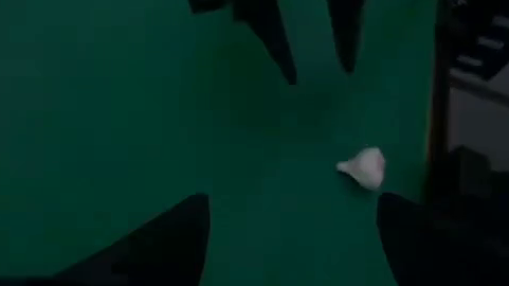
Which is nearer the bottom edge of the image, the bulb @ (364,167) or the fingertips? the fingertips
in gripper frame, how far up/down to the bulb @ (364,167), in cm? down 6.3 centimeters
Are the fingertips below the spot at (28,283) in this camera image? no
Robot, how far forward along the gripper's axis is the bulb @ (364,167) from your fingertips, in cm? 18.5 centimeters
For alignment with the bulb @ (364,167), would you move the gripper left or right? right
